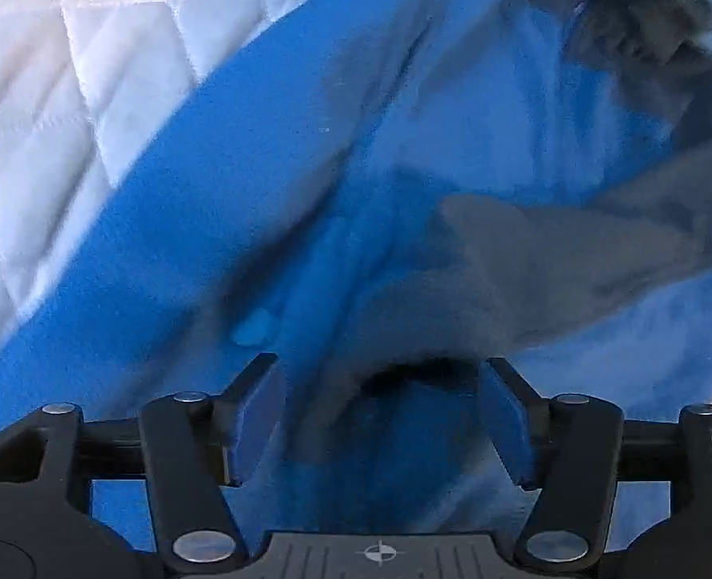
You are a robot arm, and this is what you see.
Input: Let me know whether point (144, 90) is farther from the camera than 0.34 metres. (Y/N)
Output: N.
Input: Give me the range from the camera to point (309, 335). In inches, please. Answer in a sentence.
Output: The range from the camera to point (309, 335) is 8.0 inches.
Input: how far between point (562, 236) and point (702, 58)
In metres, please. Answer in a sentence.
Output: A string stretched from point (562, 236) to point (702, 58) would measure 0.319 metres.
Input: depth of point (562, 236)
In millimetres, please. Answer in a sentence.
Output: In this image, the depth of point (562, 236) is roughly 311 millimetres.
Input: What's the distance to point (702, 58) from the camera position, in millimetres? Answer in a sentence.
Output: Point (702, 58) appears at a camera distance of 458 millimetres.
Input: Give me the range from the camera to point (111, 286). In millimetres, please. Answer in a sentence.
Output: From the viewpoint of this photo, point (111, 286) is 152 millimetres away.
